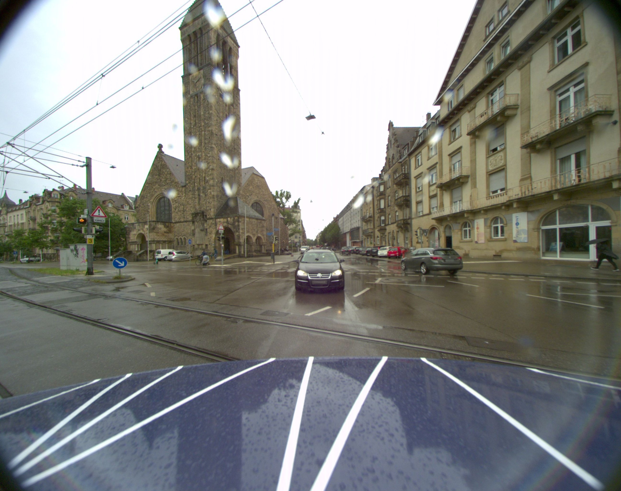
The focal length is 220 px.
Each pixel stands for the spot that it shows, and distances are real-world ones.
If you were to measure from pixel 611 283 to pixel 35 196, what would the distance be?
111440 mm

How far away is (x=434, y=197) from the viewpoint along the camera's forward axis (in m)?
27.6

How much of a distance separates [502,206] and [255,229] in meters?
32.0

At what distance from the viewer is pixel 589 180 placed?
1159 cm

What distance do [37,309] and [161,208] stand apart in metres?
43.8

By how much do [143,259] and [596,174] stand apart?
49.8 m

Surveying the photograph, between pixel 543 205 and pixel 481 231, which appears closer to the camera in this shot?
pixel 543 205

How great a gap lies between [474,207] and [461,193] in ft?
10.9

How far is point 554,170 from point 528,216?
3206 mm

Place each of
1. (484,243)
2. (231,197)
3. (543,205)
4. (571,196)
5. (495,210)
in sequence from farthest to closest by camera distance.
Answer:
(231,197)
(484,243)
(495,210)
(543,205)
(571,196)

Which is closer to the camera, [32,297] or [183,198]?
[32,297]

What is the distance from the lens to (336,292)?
330 inches

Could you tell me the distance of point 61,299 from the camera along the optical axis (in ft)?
25.2

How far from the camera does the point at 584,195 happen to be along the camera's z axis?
1247cm

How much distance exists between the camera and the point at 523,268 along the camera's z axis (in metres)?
16.2

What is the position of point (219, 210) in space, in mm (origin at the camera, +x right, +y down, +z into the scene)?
(-15755, -6348, 37317)

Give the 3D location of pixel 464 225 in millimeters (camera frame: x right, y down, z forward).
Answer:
(15731, -2255, 22453)

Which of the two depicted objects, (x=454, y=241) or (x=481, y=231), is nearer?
(x=481, y=231)

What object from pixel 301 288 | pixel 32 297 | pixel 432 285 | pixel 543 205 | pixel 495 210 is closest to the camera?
pixel 301 288

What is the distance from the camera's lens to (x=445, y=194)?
2529 cm

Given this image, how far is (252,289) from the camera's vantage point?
357 inches

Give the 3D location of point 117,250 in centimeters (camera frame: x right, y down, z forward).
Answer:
(-4028, 54, 4535)

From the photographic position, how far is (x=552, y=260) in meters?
14.4
